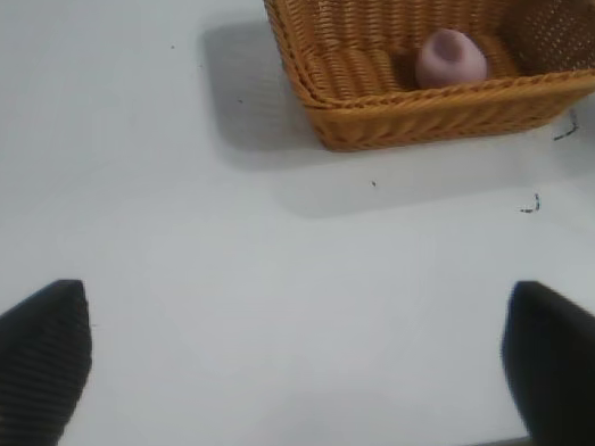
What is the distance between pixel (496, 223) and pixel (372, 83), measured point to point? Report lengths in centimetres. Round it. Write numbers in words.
sixteen centimetres

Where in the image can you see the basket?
(444, 106)

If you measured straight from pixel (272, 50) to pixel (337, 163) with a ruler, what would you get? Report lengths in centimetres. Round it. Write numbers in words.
fifteen centimetres

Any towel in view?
no

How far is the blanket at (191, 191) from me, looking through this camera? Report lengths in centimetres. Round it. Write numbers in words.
not in view

